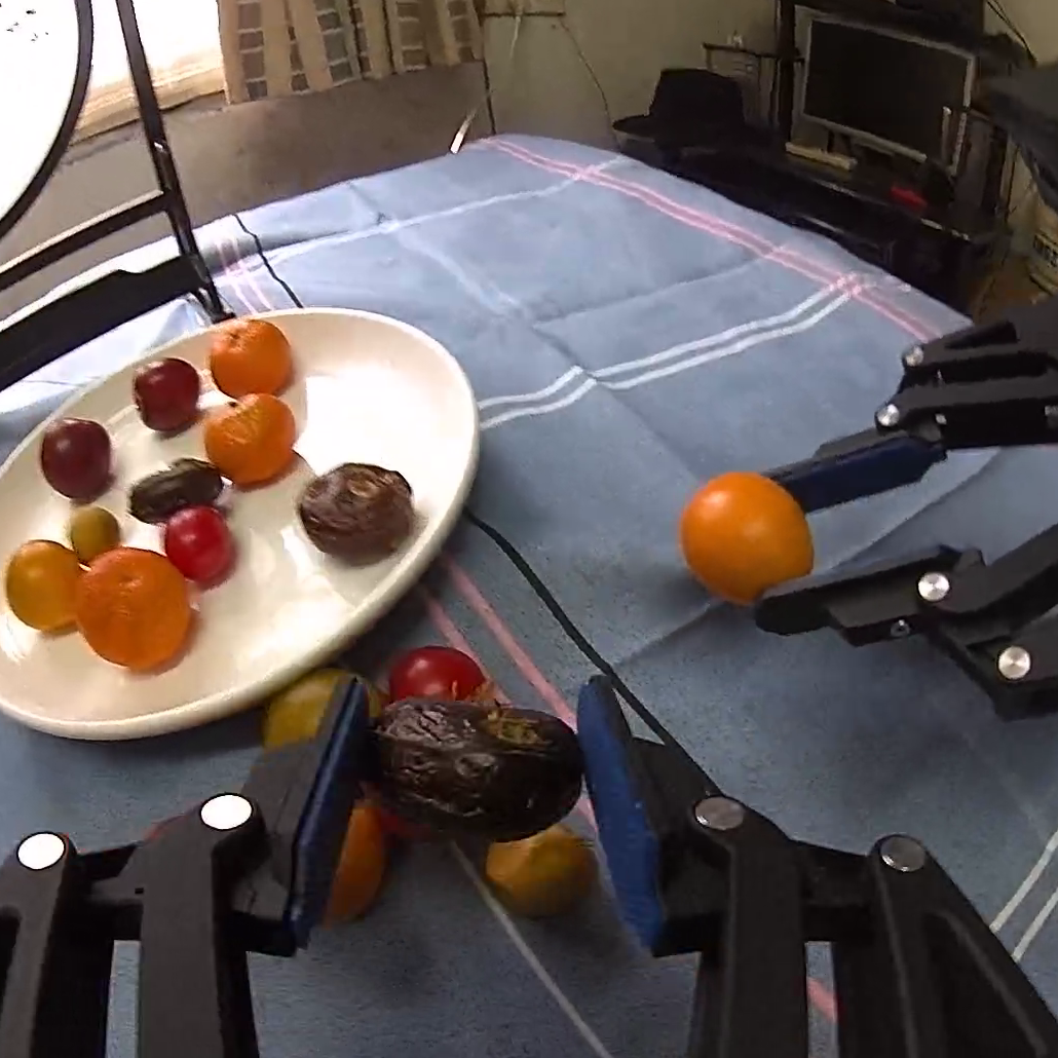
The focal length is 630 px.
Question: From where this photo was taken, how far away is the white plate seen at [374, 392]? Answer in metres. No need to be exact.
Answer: 0.31 metres or so.

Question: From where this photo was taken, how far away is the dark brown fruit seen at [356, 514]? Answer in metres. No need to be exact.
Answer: 0.22 metres or so.

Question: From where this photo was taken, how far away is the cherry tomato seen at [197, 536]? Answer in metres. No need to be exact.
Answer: 0.22 metres or so.

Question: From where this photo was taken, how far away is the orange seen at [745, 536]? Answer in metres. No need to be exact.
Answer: 0.15 metres or so.

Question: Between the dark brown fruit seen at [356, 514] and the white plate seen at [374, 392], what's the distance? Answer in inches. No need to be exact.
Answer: Around 4 inches.

